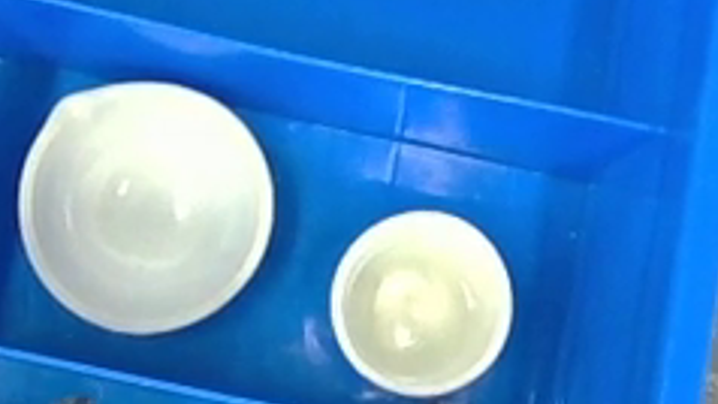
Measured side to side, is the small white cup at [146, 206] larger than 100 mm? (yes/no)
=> no
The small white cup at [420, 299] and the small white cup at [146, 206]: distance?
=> roughly 75 mm
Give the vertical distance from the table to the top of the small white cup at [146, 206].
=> It reaches 32 mm.
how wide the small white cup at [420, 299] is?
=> Roughly 44 mm.
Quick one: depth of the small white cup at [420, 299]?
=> It's roughly 294 mm from the lens.
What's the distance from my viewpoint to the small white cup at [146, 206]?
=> The depth is 307 mm.
